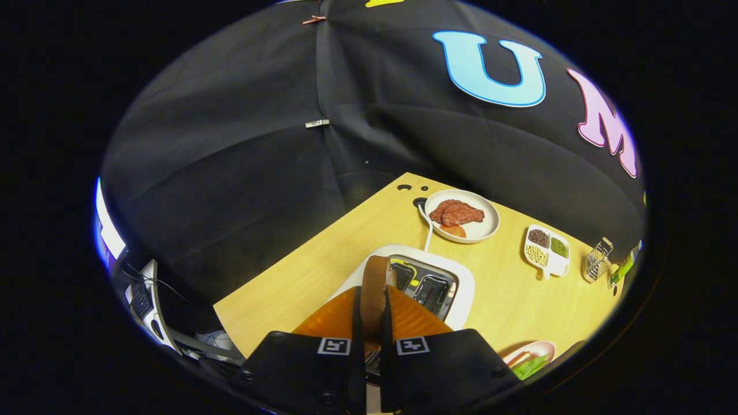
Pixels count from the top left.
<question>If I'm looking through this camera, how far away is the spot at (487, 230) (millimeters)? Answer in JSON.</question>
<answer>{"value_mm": 413}</answer>
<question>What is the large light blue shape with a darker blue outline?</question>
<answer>It is a decorative letter U.</answer>
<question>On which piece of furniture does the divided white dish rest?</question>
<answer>The divided white dish rests on the light wooden table.</answer>
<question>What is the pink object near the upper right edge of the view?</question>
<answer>It is a decorative letter M.</answer>
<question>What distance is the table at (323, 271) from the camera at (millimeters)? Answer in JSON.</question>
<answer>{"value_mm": 348}</answer>
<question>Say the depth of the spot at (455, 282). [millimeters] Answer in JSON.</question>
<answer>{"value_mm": 159}</answer>
